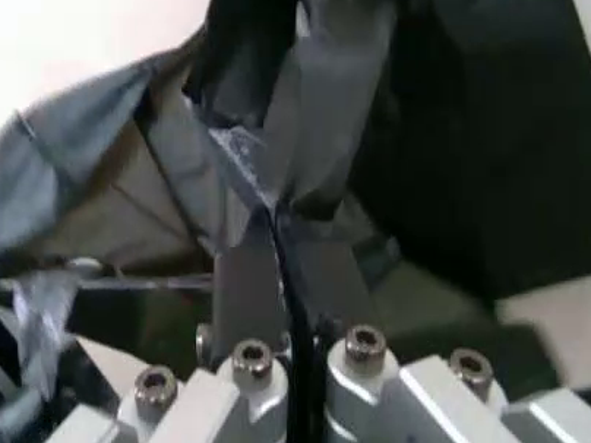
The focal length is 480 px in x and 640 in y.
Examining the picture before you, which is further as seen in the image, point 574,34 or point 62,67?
point 62,67

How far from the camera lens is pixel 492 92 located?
0.449m

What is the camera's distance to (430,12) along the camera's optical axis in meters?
0.431

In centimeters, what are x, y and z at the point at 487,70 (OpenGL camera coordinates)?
(16.4, 9.8, -44.2)

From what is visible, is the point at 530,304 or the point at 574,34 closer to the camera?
the point at 574,34

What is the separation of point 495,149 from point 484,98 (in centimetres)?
4.0

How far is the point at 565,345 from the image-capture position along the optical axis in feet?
1.918

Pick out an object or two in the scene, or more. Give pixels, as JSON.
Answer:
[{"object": "bag", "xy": [316, 151]}]

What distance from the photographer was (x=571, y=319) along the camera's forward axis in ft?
1.868

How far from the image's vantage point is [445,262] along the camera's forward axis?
52.6 cm

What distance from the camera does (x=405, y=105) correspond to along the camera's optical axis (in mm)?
469

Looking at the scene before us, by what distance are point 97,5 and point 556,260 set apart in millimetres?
519

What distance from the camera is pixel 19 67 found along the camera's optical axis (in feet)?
1.832

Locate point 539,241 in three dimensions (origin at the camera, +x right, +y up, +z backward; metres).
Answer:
(0.232, -0.015, -0.497)

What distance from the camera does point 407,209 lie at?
0.511m

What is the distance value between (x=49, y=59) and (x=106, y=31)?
9.2cm

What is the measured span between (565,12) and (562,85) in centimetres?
4.5
